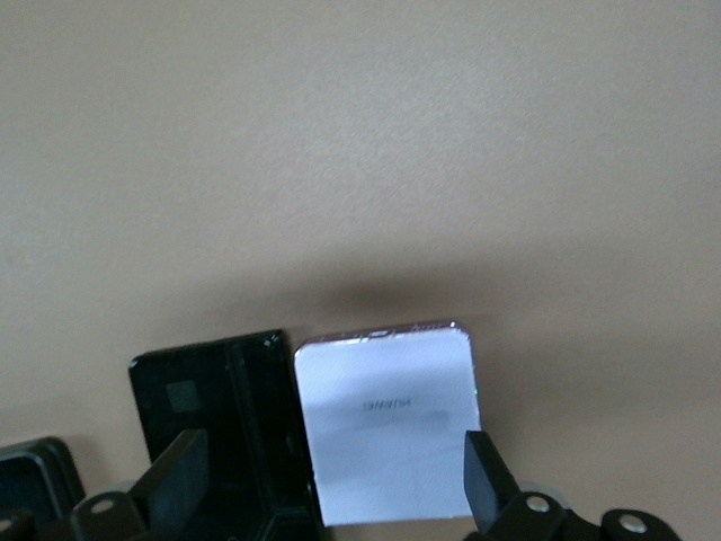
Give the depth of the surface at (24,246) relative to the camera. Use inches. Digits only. 7.7
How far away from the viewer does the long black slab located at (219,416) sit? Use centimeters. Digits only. 19.3
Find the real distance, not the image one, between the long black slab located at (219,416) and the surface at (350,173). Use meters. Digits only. 0.121
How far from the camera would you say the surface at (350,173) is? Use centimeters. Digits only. 18.6
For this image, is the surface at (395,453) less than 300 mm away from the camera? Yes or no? Yes
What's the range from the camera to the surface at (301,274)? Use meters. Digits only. 0.193
